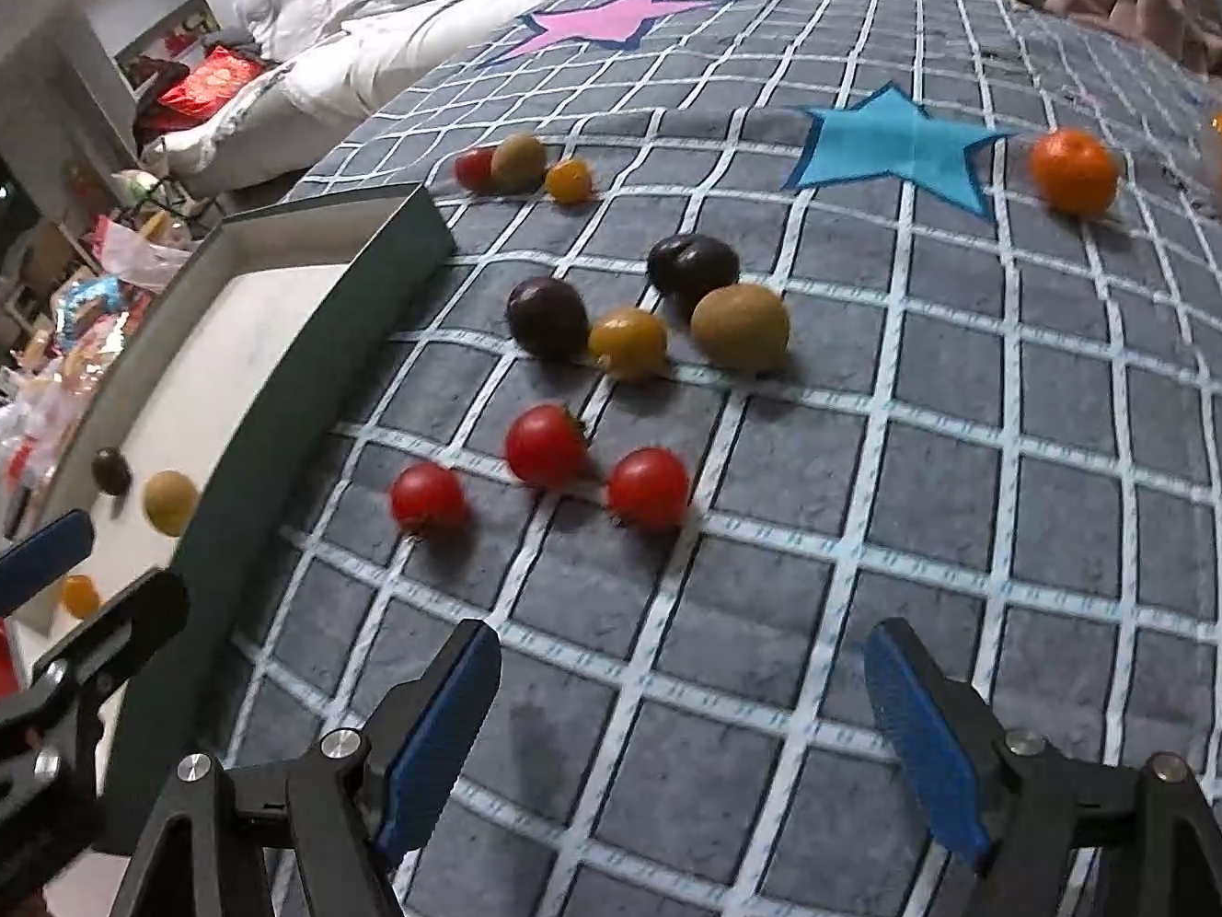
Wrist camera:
Prompt: Does a tool sliding straight from the orange at (1075, 172) to the red tomato at (544, 443) move toward the image's right edge?
Response: no

Prompt: If the photo were read like a map with north at the top, which of the red tomato at (544, 443) or the orange at (1075, 172) would be further north?
Response: the orange

Prompt: For a person facing the camera, which one is on their left, the red tomato at (544, 443) or the orange at (1075, 172)?
Response: the orange

